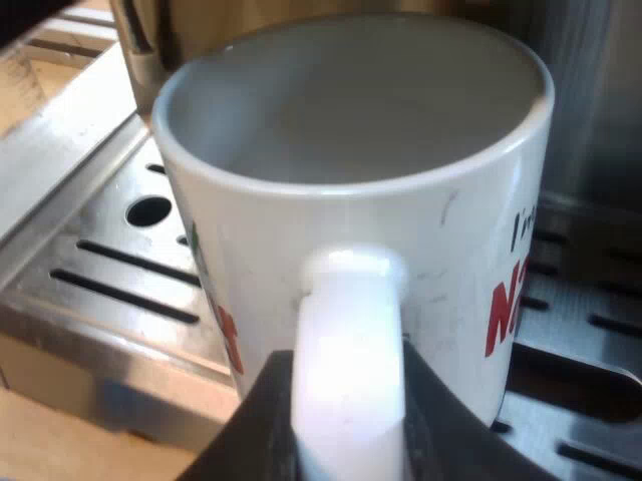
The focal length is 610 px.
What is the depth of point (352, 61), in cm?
15.9
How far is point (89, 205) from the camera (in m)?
0.259
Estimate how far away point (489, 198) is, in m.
0.112
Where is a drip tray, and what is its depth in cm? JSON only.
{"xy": [110, 340], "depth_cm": 21.5}
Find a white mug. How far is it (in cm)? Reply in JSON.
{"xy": [353, 157], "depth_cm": 17.3}
